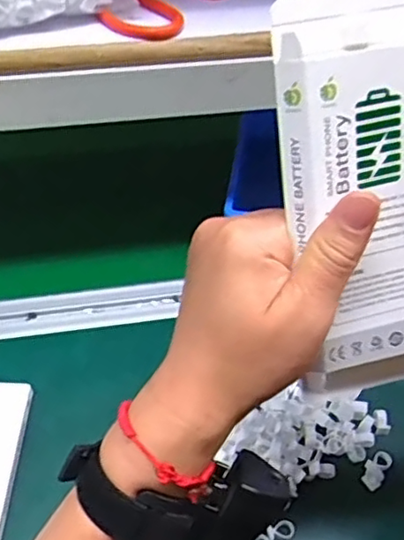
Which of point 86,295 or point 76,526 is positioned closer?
point 76,526

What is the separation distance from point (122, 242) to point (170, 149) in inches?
6.46

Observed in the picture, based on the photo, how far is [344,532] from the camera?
0.442 meters

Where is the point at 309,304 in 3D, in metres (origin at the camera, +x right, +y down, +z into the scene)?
(0.042, 0.014, 0.253)

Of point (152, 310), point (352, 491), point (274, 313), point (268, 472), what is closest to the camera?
point (274, 313)

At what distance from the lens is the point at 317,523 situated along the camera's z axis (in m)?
0.442

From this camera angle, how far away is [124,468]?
282mm

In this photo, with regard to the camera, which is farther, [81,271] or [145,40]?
[81,271]

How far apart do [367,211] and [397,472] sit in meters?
0.284

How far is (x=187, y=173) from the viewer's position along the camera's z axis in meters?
0.653

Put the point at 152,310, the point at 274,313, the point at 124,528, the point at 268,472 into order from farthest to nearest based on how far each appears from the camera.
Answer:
the point at 152,310, the point at 268,472, the point at 124,528, the point at 274,313

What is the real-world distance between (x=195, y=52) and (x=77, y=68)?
0.075 metres

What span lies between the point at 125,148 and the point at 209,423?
0.429 metres

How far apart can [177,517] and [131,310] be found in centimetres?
29.2

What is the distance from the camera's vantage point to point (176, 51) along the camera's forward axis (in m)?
0.419

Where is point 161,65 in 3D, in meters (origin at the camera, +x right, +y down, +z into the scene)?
(-0.025, -0.129, 0.422)

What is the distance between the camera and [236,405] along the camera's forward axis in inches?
10.62

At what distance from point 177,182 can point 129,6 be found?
251mm

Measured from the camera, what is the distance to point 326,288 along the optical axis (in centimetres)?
25.4

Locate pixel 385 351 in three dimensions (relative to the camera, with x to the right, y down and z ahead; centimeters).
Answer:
(8.3, 3.7, 29.2)

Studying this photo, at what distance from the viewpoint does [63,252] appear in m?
0.786

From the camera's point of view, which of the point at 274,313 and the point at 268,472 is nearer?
the point at 274,313

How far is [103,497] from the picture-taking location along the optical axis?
28.7 cm
